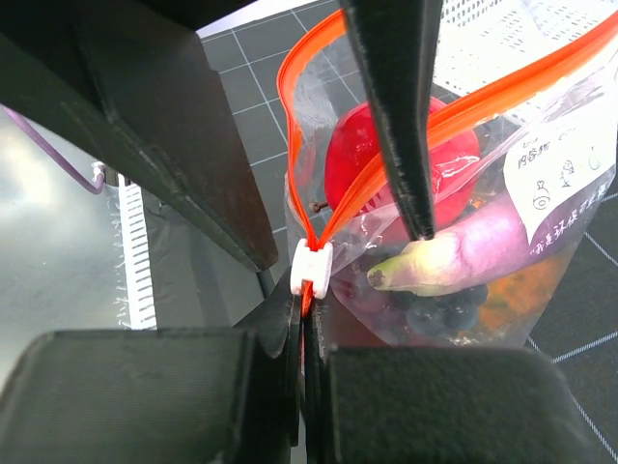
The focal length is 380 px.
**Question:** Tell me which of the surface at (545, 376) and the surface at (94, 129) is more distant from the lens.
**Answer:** surface at (94, 129)

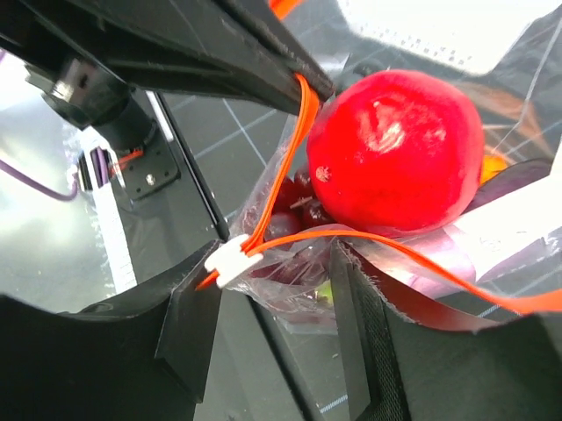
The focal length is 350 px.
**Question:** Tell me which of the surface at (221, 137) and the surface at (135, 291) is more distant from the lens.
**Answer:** surface at (221, 137)

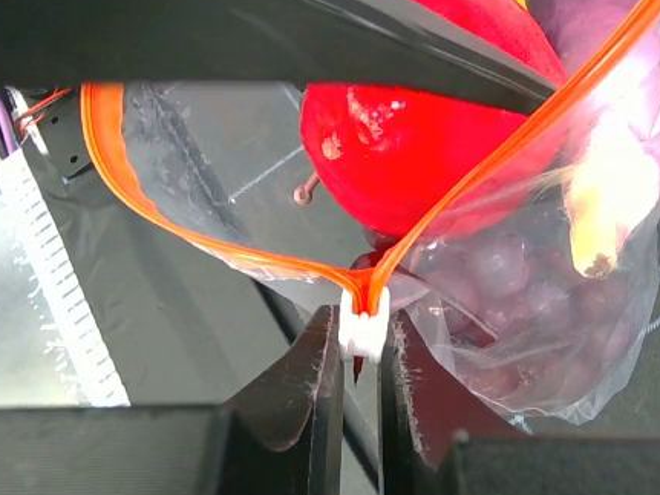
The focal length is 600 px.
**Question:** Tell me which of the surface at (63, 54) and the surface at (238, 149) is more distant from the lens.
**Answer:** surface at (238, 149)

